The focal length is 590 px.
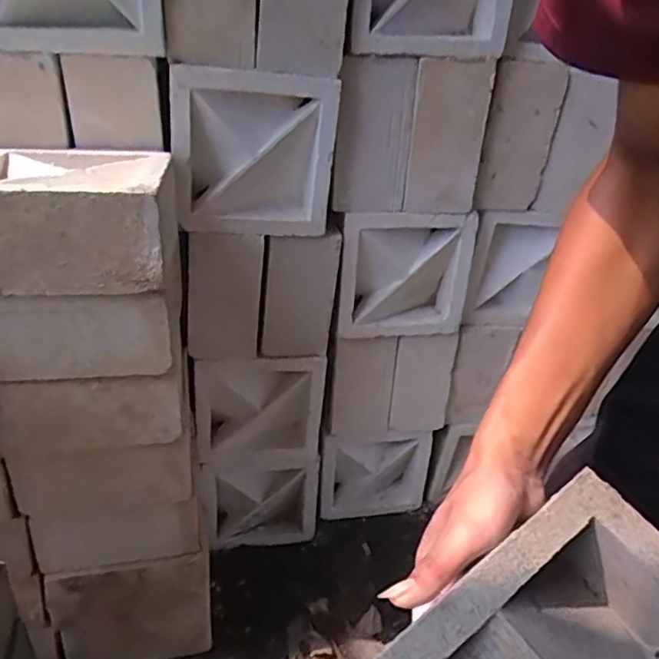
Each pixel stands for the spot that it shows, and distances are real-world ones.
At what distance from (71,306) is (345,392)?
1.677ft

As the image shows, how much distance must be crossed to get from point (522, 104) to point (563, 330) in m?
0.53

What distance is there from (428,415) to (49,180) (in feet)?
2.35

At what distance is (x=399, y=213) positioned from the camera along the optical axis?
2.796 ft

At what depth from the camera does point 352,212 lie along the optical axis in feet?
2.71

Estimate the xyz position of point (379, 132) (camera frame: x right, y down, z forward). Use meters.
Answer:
(0.067, -0.263, 0.787)

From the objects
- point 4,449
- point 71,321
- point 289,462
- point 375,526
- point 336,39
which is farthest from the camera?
point 375,526

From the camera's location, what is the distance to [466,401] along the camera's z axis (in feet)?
3.48

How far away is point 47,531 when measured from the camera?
715 millimetres

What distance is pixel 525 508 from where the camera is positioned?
39.1cm

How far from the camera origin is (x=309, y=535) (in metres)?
1.10

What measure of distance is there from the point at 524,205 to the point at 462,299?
17.0 centimetres

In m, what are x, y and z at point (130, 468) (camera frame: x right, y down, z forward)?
(-0.236, 0.165, 0.698)

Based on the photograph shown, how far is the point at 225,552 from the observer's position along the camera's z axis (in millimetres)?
1056

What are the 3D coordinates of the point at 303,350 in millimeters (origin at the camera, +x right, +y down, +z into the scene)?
(-40, 33, 911)

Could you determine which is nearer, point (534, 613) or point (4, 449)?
point (534, 613)

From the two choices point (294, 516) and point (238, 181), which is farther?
point (294, 516)

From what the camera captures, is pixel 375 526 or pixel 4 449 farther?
pixel 375 526

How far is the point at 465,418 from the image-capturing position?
1.08 meters

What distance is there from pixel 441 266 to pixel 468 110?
0.24 metres

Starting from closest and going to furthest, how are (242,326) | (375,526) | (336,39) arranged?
(336,39), (242,326), (375,526)

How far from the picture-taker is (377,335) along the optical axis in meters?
0.93

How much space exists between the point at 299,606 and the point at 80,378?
0.59 meters
